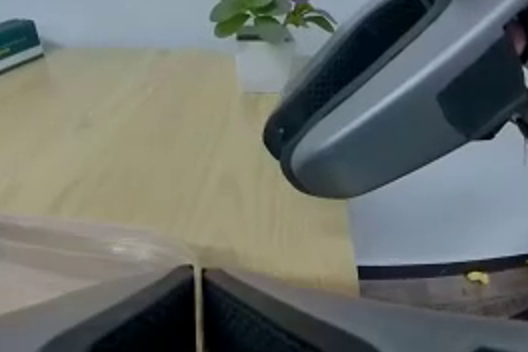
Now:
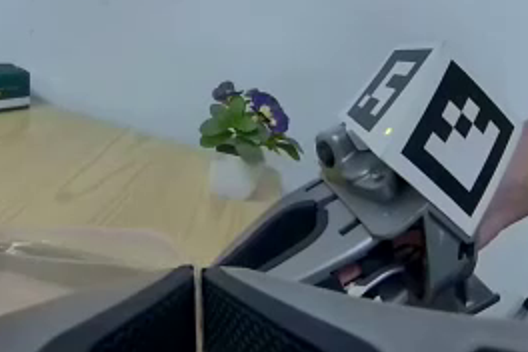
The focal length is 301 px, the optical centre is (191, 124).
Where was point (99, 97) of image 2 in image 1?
[109, 25]
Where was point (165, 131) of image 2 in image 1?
[183, 39]
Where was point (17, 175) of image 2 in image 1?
[36, 119]
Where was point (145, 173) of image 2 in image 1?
[168, 86]
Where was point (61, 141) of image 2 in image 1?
[78, 77]
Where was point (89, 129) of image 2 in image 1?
[106, 59]
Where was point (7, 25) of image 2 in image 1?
out of view
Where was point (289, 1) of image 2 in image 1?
out of view
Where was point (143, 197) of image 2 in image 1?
[167, 109]
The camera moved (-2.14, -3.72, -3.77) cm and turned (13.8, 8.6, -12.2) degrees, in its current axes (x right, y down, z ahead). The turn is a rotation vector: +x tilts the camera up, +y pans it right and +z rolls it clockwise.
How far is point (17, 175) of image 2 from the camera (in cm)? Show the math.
Same point in image 1: (36, 119)
Lens distortion: too large to triangulate
Estimated depth ≈ 34.6 cm
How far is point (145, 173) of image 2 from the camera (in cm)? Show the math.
Same point in image 1: (168, 86)
Lens distortion: small
Corrected for the turn = (168, 86) rotated by (-13.8, -8.6, 12.2) degrees = (123, 149)
Parallax in y = 149 − 173 = -24 px
Pixels from centre = 149 − 124 = 25 px
Depth = (focal length × move down − pixels from centre × move ahead) / parallax = (301 × (-3.72) − 25 × (-3.77)) / (-24) = (-1119.72 − (-94.25)) / (-24) = -1025.47 / (-24) = 42.7 cm
